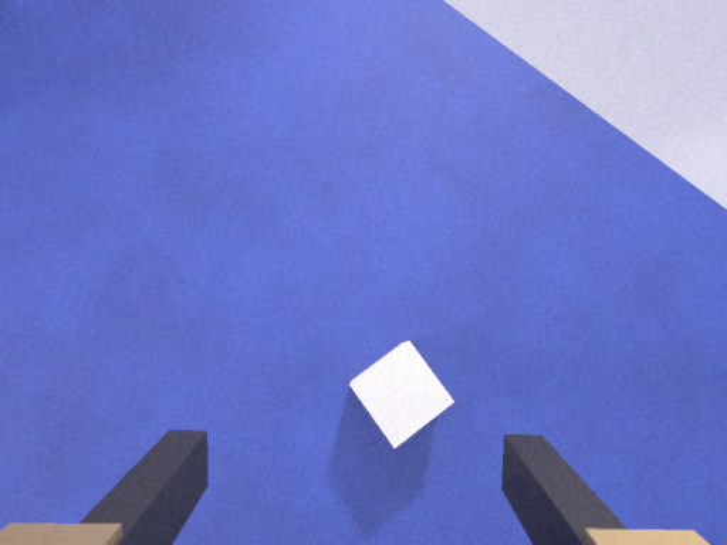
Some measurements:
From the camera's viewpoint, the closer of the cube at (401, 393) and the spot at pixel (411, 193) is the cube at (401, 393).
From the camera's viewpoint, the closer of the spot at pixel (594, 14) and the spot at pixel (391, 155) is the spot at pixel (391, 155).
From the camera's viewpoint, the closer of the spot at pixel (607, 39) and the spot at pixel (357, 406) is the spot at pixel (357, 406).
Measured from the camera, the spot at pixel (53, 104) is 0.218 m away.
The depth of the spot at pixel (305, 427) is 0.193 m.
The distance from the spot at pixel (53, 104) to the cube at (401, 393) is 0.211 m.
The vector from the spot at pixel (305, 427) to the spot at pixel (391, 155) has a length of 0.129 m.
